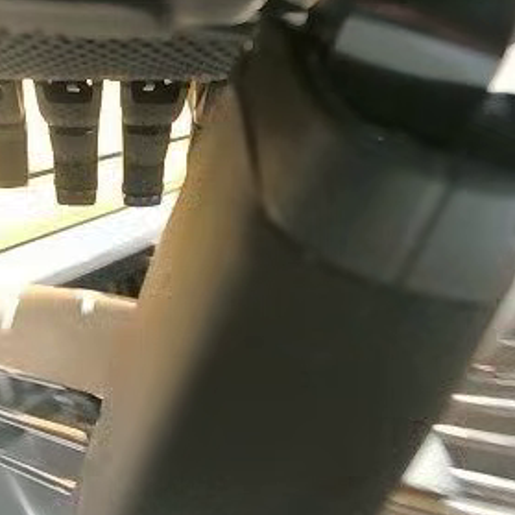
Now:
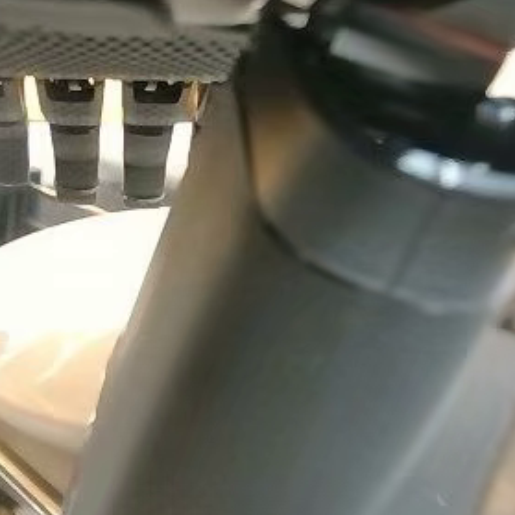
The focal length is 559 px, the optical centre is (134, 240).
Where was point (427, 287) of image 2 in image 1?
on the gripper
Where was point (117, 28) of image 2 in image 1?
on the gripper
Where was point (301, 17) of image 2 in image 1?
on the gripper
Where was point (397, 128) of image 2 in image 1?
on the gripper
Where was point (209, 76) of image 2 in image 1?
on the gripper
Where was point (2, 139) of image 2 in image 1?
on the gripper
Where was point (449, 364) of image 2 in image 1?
on the gripper
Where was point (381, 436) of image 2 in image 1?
on the gripper
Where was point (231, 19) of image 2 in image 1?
on the gripper
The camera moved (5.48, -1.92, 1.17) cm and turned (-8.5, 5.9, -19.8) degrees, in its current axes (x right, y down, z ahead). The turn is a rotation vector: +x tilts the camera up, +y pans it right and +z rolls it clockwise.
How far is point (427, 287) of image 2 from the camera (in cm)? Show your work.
In image 1: it moves with the camera, so can't triangulate
Estimated depth ≈ 5.0 cm
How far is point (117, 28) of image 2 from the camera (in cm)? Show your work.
In image 1: it moves with the camera, so can't triangulate
Estimated depth ≈ 6.7 cm
